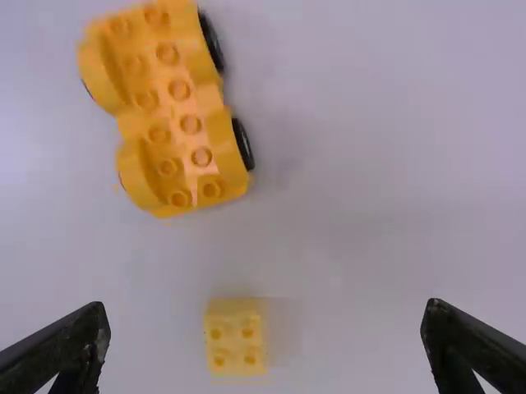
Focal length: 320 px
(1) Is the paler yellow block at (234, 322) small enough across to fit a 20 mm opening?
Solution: No
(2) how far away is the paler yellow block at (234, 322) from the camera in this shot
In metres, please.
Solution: The depth is 0.164 m.
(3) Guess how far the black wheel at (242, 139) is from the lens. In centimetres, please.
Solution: It's 14.5 cm away.
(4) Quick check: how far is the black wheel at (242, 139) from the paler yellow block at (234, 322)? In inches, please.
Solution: Estimated: 3.6 in.
